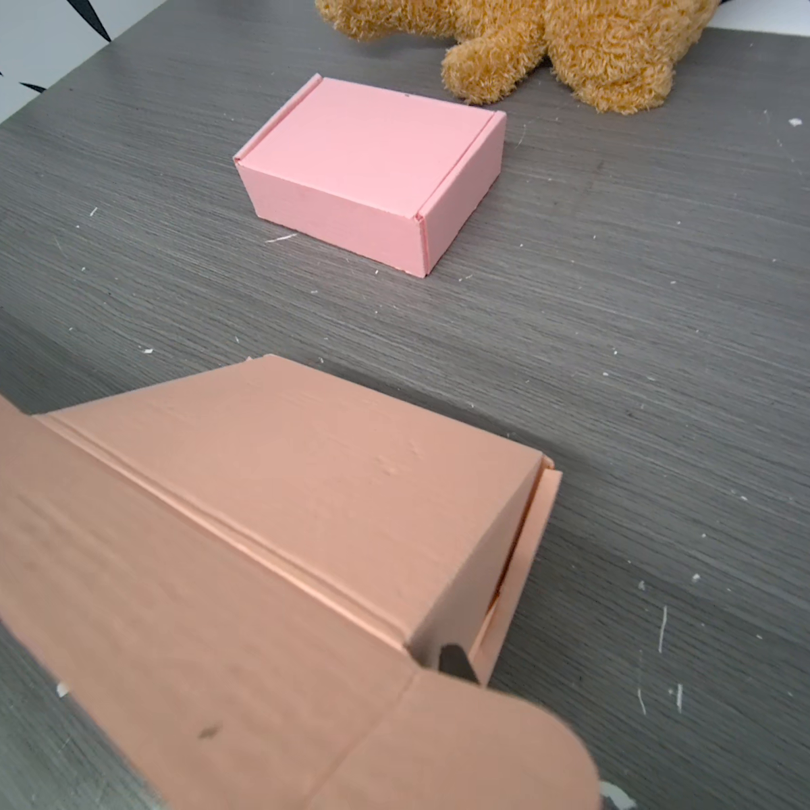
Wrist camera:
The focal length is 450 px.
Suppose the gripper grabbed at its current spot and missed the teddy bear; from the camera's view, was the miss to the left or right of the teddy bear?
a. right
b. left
b.

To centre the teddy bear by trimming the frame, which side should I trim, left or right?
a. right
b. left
b.

